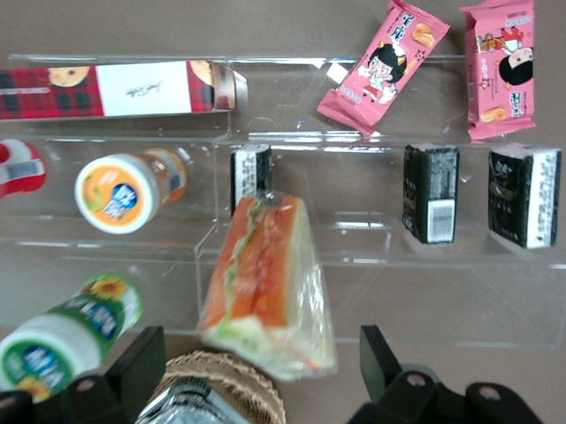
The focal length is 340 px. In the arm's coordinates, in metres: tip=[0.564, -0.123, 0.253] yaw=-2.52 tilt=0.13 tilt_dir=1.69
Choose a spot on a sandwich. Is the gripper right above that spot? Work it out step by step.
Sandwich: pixel (266, 286)
Going straight down, the gripper lands at: (265, 328)
Offset right in the image: about -0.002 m
Offset up in the image: about 0.011 m
Image right, in the arm's axes = (cos(yaw), sin(yaw)) = (cos(-2.52), sin(-2.52)) = (-0.813, -0.582)
Image up, in the arm's axes = (-sin(yaw), cos(yaw)) = (0.582, -0.813)
Move = offset right * image right + offset up * image up = -0.002 * (-0.813, -0.582) + 0.011 * (0.582, -0.813) = (0.008, -0.008) m
Target = tip + move = (0.564, -0.123) + (0.008, -0.008) = (0.572, -0.131) m
Length of the move = sqrt(0.008^2 + (-0.008)^2) = 0.011 m
Lined up (within 0.02 m)? 0.011 < 0.02, so yes
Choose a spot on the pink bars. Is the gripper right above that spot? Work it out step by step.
Pink bars: pixel (382, 70)
Going straight down, the gripper lands at: (265, 328)
Offset right in the image: about 0.085 m
Offset up in the image: about 0.138 m
Image right, in the arm's axes = (cos(yaw), sin(yaw)) = (cos(-2.52), sin(-2.52)) = (-0.813, -0.582)
Image up, in the arm's axes = (-sin(yaw), cos(yaw)) = (0.582, -0.813)
Move = offset right * image right + offset up * image up = 0.085 * (-0.813, -0.582) + 0.138 * (0.582, -0.813) = (0.011, -0.162) m
Target = tip + move = (0.564, -0.123) + (0.011, -0.162) = (0.575, -0.285) m
Length of the move = sqrt(0.011^2 + (-0.162)^2) = 0.162 m
Lined up (within 0.02 m)? 0.162 >= 0.02, so no
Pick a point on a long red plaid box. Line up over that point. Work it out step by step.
Long red plaid box: pixel (116, 88)
Going straight down, the gripper lands at: (265, 328)
Offset right in the image: about -0.136 m
Offset up in the image: about 0.123 m
Image right, in the arm's axes = (cos(yaw), sin(yaw)) = (cos(-2.52), sin(-2.52)) = (-0.813, -0.582)
Image up, in the arm's axes = (-sin(yaw), cos(yaw)) = (0.582, -0.813)
Move = offset right * image right + offset up * image up = -0.136 * (-0.813, -0.582) + 0.123 * (0.582, -0.813) = (0.182, -0.021) m
Target = tip + move = (0.564, -0.123) + (0.182, -0.021) = (0.746, -0.144) m
Length of the move = sqrt(0.182^2 + (-0.021)^2) = 0.183 m
Lined up before the move (within 0.02 m)? 0.183 >= 0.02, so no
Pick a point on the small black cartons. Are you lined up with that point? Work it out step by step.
Small black cartons: pixel (431, 193)
Going straight down, the gripper lands at: (265, 328)
Offset right in the image: about 0.110 m
Offset up in the image: about 0.040 m
Image right, in the arm's axes = (cos(yaw), sin(yaw)) = (cos(-2.52), sin(-2.52)) = (-0.813, -0.582)
Image up, in the arm's axes = (-sin(yaw), cos(yaw)) = (0.582, -0.813)
Move = offset right * image right + offset up * image up = 0.110 * (-0.813, -0.582) + 0.040 * (0.582, -0.813) = (-0.066, -0.097) m
Target = tip + move = (0.564, -0.123) + (-0.066, -0.097) = (0.498, -0.220) m
Length of the move = sqrt((-0.066)^2 + (-0.097)^2) = 0.117 m
Lined up (within 0.02 m)? 0.117 >= 0.02, so no
